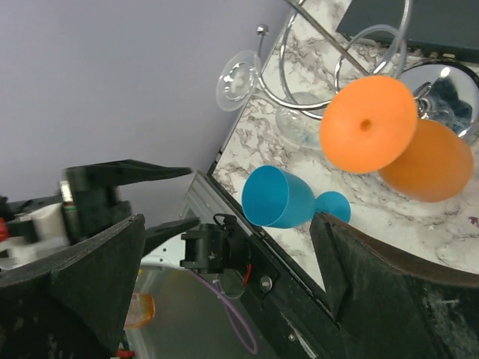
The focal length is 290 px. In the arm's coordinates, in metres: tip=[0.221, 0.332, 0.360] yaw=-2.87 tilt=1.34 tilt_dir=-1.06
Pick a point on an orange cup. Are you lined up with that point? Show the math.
Orange cup: pixel (432, 170)
Spot straight below the gripper: (433, 261)
Offset right in the picture ≈ 0.054 m
Offset up in the picture ≈ 0.067 m
Picture right, in the arm's axes = (cos(yaw), sin(yaw)) = (cos(-2.87), sin(-2.87)) = (-0.963, -0.268)
Picture up, in the arm's axes = (-sin(yaw), cos(yaw)) = (0.268, -0.963)
Move = offset right · picture right + offset up · picture up = 0.054 · (-0.963, -0.268) + 0.067 · (0.268, -0.963) = (-0.034, -0.079) m
New position = tip + move = (0.221, 0.332) + (-0.034, -0.079) = (0.187, 0.253) m
Distance to move = √((-0.034)² + (-0.079)²) = 0.086 m
Lined up (within 0.02 m)? 0.086 ≥ 0.02, so no
